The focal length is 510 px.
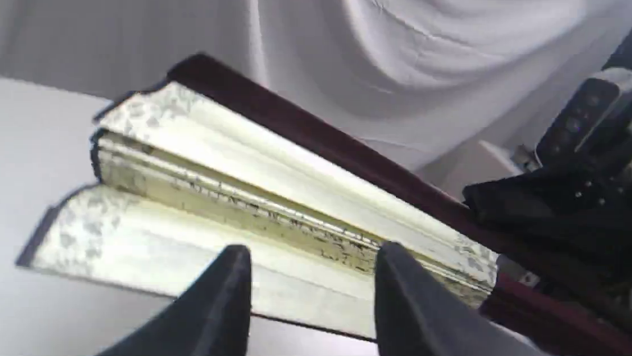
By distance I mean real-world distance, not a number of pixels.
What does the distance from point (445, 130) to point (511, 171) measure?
11.65 inches

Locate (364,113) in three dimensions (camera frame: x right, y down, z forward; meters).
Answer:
(0.176, -0.234, 1.856)

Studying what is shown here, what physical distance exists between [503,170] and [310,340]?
5.934 feet

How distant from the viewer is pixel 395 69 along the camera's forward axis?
68.26 inches

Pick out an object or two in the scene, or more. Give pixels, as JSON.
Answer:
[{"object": "fan", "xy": [269, 168]}]

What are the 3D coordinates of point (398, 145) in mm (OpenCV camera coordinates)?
(325, -128, 2018)

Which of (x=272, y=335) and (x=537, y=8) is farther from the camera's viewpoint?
(x=537, y=8)

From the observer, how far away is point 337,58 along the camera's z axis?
1.646 meters

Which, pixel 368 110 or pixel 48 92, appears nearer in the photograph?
pixel 48 92

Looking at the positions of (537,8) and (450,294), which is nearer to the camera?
(450,294)

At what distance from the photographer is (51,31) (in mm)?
1084

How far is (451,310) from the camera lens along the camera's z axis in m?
0.086

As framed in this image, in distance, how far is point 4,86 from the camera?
0.429m

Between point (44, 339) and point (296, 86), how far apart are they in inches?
54.98

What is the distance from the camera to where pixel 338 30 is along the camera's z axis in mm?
1565

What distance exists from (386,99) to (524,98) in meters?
0.613

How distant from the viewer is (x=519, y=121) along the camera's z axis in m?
2.131

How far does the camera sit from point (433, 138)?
2.042 m
